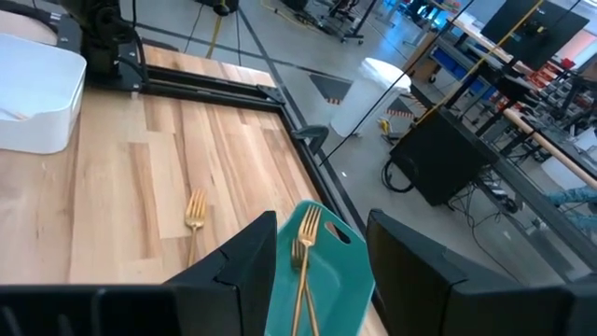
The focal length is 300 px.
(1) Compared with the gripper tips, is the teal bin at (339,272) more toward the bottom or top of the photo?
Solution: bottom
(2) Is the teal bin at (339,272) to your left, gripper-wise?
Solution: no
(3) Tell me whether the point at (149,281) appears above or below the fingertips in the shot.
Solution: below
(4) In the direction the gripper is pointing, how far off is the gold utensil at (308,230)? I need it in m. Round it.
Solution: approximately 0.29 metres
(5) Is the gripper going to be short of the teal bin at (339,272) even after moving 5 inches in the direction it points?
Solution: yes
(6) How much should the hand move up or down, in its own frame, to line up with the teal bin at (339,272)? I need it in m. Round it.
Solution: down by 0.26 metres
